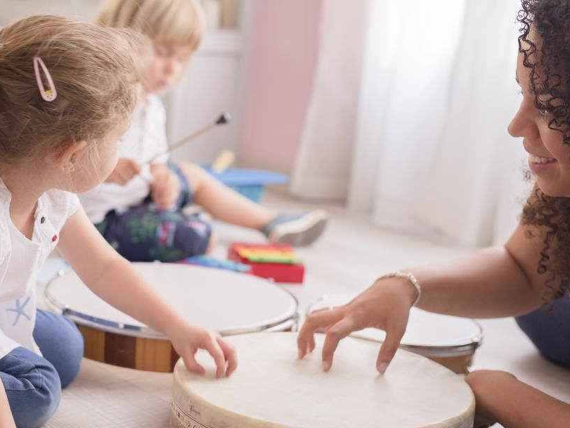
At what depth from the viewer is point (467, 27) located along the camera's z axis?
223 cm

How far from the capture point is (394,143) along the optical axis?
2.49 metres

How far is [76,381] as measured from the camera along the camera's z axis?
1184 millimetres

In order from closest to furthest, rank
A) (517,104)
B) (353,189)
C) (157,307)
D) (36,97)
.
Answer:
(36,97)
(157,307)
(517,104)
(353,189)

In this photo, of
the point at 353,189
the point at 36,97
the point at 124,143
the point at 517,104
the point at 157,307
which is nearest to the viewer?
the point at 36,97

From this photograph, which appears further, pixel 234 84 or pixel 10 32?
pixel 234 84

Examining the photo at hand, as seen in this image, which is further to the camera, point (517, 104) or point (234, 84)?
point (234, 84)

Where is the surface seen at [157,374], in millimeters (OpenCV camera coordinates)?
(-178, 224, 1207)

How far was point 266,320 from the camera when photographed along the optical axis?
1177 mm

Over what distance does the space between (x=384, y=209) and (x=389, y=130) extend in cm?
23

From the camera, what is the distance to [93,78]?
908mm

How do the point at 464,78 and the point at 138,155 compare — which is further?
the point at 464,78

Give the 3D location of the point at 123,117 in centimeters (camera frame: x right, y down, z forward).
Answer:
(-18, -11, 96)

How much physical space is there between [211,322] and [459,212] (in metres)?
1.27

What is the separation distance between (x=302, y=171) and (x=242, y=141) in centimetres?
49

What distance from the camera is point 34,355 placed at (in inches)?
40.6

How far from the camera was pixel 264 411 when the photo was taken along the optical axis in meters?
0.86

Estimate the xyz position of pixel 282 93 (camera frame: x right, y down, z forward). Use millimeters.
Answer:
(-7, -417, 3011)

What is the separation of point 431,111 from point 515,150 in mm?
323

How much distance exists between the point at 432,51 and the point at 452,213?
0.44 metres

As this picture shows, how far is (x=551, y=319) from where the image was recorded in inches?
52.7

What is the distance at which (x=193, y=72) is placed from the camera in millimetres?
2907

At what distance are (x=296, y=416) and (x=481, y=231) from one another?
1530 mm
